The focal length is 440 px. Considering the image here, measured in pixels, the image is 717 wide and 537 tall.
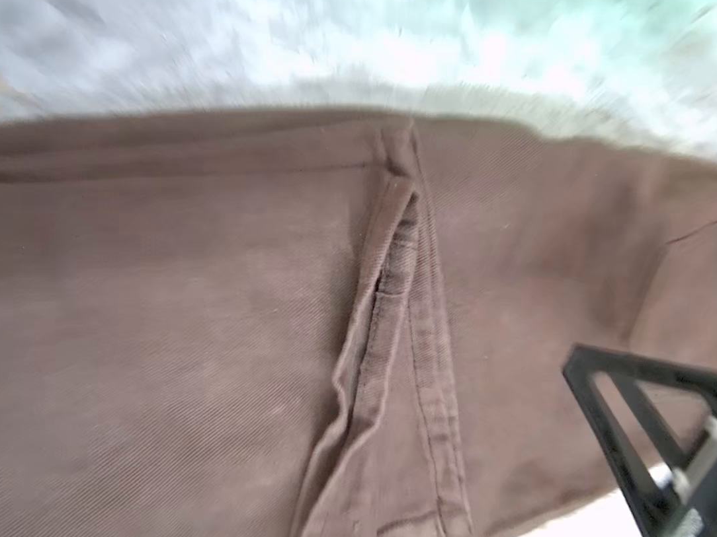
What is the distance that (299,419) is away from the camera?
0.706 feet

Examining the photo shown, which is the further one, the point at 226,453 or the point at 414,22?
the point at 414,22

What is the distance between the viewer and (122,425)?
0.200 meters

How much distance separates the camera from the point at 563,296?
260 mm

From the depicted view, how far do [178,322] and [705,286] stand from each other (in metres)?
0.324

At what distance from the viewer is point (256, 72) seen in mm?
221

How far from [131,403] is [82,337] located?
0.030 metres

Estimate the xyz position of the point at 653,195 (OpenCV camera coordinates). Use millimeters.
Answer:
(179, -42, 247)

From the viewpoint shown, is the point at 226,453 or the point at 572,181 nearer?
the point at 226,453

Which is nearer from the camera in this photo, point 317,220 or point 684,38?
point 317,220

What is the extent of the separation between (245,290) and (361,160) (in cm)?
7.6

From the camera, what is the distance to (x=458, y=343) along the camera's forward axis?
0.246 metres

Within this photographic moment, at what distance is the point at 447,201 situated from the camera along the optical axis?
0.225 m

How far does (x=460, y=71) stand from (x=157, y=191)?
0.525 ft

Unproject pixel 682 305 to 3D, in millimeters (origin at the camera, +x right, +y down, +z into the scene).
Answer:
(225, 23, 272)

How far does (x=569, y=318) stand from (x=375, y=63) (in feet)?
0.578

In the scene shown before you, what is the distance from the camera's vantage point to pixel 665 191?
25.1cm

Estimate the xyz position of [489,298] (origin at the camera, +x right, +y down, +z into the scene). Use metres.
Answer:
(0.078, 0.017, 0.251)

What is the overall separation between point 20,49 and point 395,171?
142 mm

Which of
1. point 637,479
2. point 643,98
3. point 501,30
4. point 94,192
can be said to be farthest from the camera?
point 643,98

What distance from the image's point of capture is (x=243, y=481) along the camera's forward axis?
210mm

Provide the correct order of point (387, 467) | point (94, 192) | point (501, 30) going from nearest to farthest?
point (94, 192), point (387, 467), point (501, 30)

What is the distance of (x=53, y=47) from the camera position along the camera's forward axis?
201 millimetres
